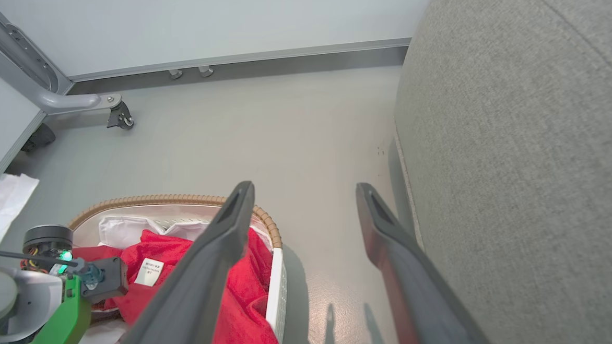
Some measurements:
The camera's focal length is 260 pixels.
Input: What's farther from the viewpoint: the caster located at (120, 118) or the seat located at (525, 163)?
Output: The caster
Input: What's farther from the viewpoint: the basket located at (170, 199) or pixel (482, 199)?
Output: The basket located at (170, 199)
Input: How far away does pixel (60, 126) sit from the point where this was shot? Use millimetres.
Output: 722mm
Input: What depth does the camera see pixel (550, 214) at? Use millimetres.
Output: 126mm
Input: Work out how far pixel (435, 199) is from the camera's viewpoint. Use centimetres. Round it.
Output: 24cm
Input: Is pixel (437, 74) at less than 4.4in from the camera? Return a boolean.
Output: False
